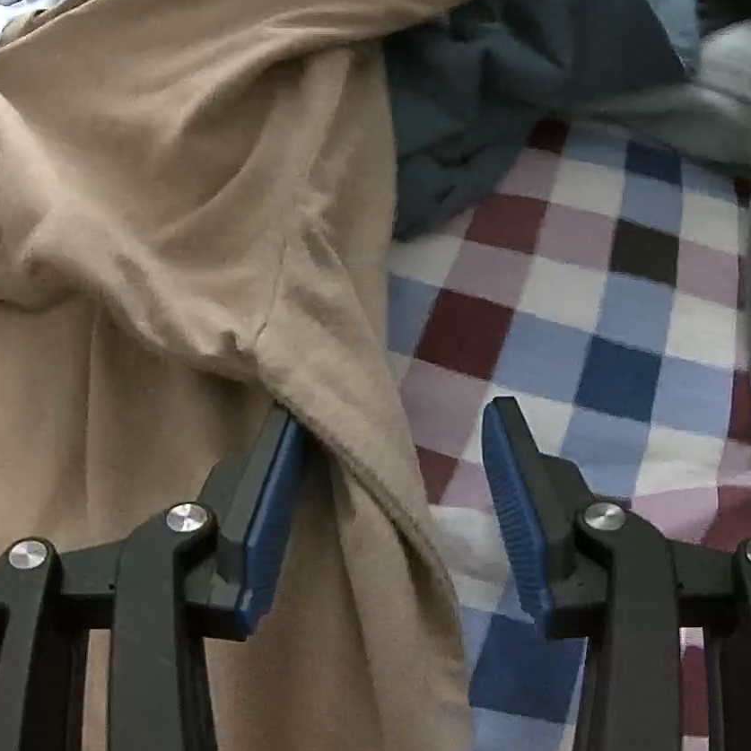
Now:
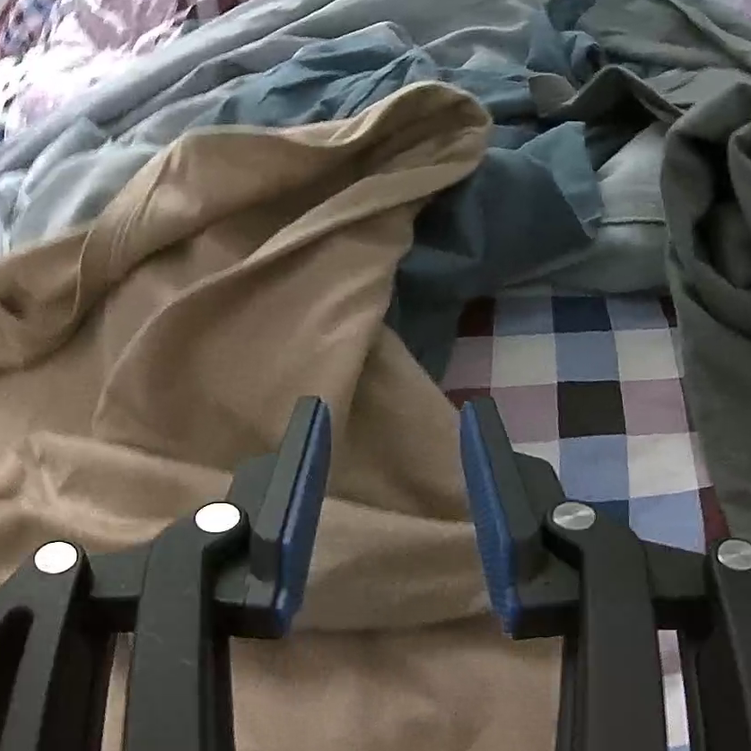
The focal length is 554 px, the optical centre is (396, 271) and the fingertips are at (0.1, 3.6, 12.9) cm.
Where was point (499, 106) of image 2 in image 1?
out of view
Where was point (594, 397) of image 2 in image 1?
[651, 244]
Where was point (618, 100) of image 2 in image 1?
out of view
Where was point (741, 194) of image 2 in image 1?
out of view
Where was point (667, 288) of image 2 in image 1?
[747, 161]
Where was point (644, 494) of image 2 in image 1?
[679, 355]
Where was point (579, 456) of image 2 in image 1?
[622, 295]
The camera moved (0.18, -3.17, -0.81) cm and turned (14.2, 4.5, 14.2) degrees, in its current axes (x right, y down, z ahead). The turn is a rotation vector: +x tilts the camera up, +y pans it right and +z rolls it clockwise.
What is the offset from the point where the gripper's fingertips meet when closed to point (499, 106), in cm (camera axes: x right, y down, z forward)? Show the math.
Match in image 1: out of view, so can't triangulate
Depth by eye ≈ 27.7 cm
Right of the camera ≈ 5.3 cm
Down from the camera ≈ -8.6 cm
From the fingertips = (right, down, depth) − fingertips = (5.3, -8.6, 27.7) − (0.1, 3.6, 12.9) = (5.2, -12.2, 14.8) cm
Between the fingers? no
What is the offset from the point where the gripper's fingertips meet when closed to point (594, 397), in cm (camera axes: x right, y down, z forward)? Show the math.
Match in image 1: (651, 244)
Lens distortion: too large to triangulate
Depth by eye ≈ 19.4 cm
Right of the camera ≈ 7.4 cm
Down from the camera ≈ 4.7 cm
From the fingertips = (right, down, depth) − fingertips = (7.4, 4.7, 19.4) − (0.1, 3.6, 12.9) = (7.3, 1.1, 6.5) cm
Between the fingers? no
